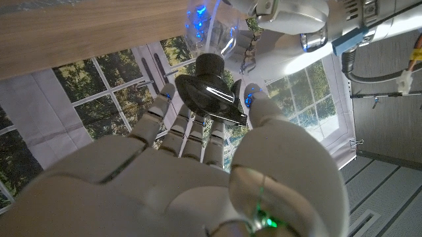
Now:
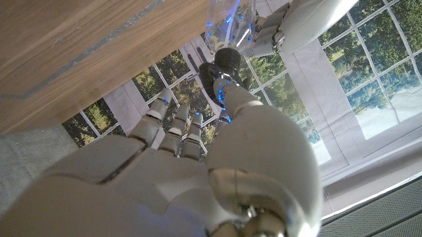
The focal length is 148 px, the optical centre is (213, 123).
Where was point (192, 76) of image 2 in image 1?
[144, 82]
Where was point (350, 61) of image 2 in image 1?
[282, 99]
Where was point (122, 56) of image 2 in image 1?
[42, 37]
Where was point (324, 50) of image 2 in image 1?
[267, 86]
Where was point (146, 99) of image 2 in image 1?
[72, 99]
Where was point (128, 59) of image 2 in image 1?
[53, 43]
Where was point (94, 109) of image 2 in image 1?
out of view
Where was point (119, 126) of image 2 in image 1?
[15, 131]
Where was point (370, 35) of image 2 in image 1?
[294, 83]
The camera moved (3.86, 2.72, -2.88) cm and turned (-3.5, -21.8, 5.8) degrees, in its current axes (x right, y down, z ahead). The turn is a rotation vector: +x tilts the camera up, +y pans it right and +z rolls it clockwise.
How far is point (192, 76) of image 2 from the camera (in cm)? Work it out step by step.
Match in image 1: (144, 82)
Lens distortion: small
Corrected for the turn = (144, 82) rotated by (3.5, 21.8, -5.8) degrees = (200, 80)
Shift in x = 200 - 192 = 8 px, too small to triangulate
Depth ≈ 60.0 cm
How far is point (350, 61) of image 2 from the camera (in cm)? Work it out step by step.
Match in image 1: (282, 99)
Lens distortion: small, but non-square pixels can throw off triangulation
Depth ≈ 56.5 cm
